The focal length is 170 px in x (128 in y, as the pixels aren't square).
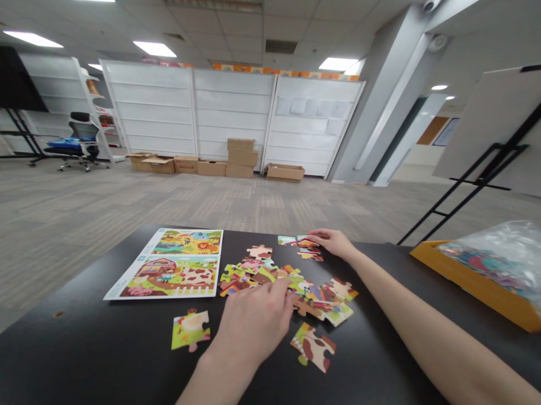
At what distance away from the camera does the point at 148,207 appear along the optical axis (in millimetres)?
1599

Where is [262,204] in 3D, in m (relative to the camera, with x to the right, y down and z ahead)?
(-0.101, 0.034, 1.952)

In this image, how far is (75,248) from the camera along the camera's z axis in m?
1.004

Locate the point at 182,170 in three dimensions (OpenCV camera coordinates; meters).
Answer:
(-1.453, -0.703, 2.737)

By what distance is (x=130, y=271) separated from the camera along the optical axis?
31.6 cm

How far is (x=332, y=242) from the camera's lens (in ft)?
1.456

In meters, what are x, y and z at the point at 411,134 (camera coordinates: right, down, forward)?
(2.061, -1.318, 2.850)

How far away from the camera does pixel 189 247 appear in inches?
16.21

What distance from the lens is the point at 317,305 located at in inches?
11.93

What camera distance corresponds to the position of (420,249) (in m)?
0.502

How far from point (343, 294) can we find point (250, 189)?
211.0 cm

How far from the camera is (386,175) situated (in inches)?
128.95

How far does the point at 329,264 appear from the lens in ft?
1.459
